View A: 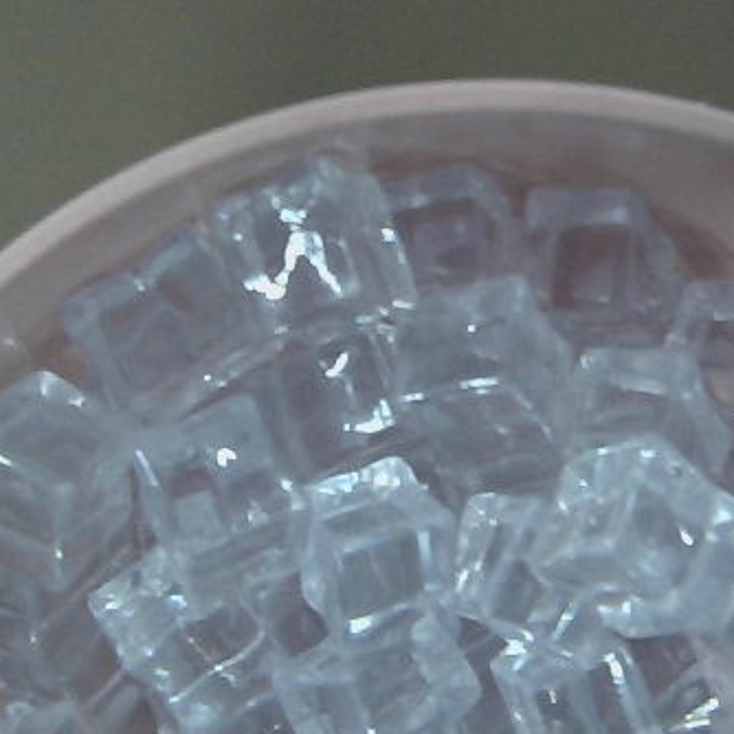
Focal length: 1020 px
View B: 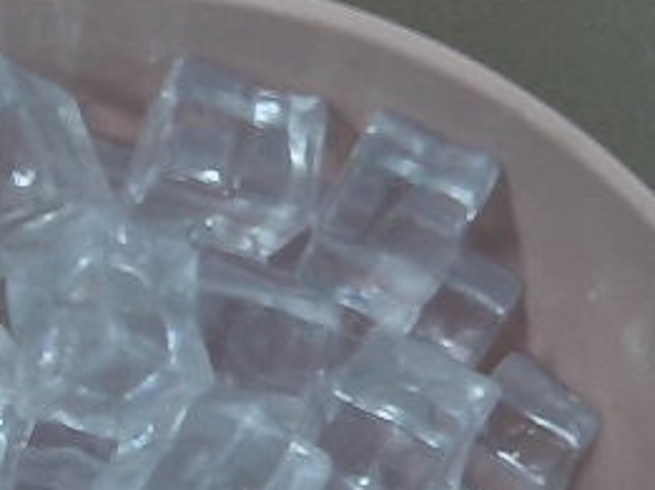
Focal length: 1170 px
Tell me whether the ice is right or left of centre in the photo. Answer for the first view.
Right.
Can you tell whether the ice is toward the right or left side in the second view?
Left.
